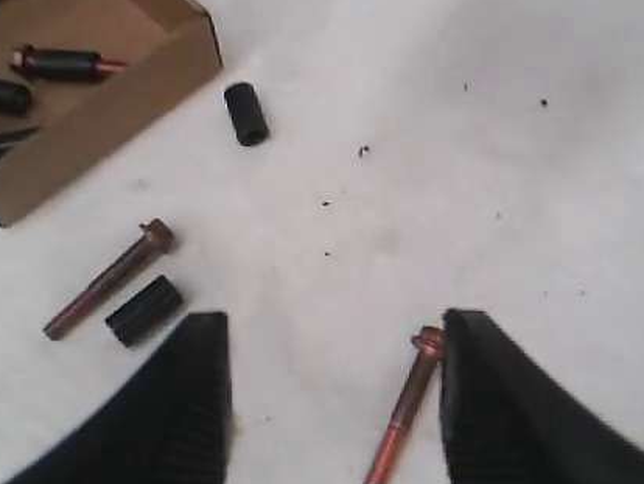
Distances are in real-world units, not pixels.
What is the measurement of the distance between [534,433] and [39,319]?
13.03 inches

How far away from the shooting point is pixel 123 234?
15.47 inches

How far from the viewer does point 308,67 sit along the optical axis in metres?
0.437

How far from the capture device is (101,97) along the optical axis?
0.379m

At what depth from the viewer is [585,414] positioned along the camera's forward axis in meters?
0.089

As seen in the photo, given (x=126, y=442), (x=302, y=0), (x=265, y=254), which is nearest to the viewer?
(x=126, y=442)

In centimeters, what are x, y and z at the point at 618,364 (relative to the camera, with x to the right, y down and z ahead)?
(13.2, 5.4, 35.1)

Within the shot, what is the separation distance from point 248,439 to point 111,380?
69 mm

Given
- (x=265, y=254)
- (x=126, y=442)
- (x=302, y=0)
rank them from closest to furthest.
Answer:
(x=126, y=442) < (x=265, y=254) < (x=302, y=0)

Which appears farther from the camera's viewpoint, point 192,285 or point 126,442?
point 192,285

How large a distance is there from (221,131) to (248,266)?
0.084 metres

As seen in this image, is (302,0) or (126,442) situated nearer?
(126,442)

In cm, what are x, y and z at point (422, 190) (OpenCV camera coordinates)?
(5.2, -2.7, 39.6)

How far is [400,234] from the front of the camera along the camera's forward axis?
385 millimetres

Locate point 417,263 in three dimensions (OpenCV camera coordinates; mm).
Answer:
(47, 10, 377)

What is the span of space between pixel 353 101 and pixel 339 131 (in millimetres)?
22

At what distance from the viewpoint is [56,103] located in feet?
1.411

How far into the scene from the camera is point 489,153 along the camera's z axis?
0.404m

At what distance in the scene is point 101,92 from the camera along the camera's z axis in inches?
14.83

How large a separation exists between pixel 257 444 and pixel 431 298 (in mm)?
103

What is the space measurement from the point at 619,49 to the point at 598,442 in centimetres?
39.8

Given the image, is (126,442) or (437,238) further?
(437,238)

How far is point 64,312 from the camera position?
1.211ft
